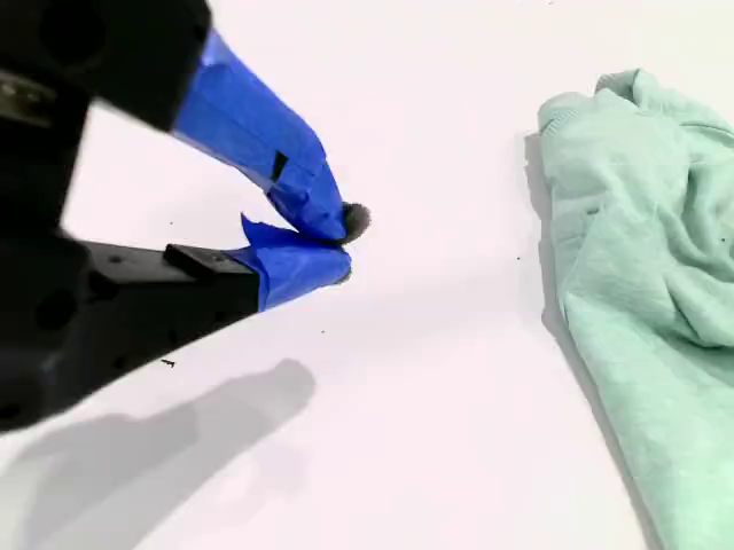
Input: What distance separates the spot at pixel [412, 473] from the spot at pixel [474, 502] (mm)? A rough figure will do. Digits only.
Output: 19
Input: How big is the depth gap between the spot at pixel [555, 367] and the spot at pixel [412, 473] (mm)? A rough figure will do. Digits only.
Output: 25
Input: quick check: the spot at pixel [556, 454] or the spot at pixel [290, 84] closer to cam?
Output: spot at pixel [556, 454]
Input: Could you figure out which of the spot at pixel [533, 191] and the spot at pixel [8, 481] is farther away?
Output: spot at pixel [533, 191]
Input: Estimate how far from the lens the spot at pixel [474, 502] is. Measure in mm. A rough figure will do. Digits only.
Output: 144
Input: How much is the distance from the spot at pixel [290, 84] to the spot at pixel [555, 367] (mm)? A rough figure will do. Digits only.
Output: 226
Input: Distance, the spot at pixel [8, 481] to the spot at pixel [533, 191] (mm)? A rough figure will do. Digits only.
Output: 225
